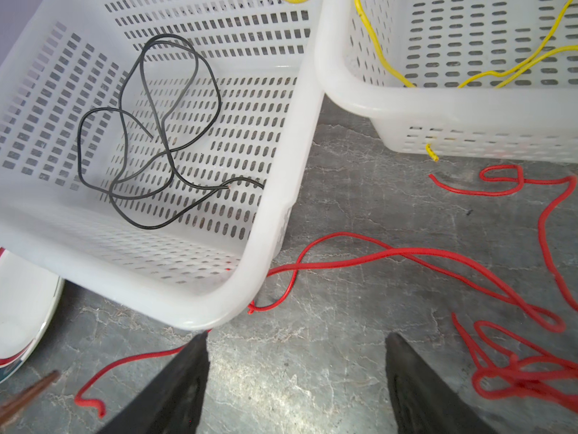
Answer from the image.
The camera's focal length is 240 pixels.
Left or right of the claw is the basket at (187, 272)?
Left.
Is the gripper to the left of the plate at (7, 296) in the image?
Nope.
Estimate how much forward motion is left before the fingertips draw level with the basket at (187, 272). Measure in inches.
2.2 inches.
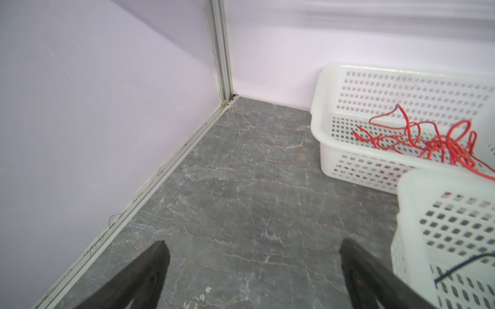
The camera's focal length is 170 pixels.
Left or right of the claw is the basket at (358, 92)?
Right.
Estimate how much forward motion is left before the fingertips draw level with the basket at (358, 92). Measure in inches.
13.2 inches.
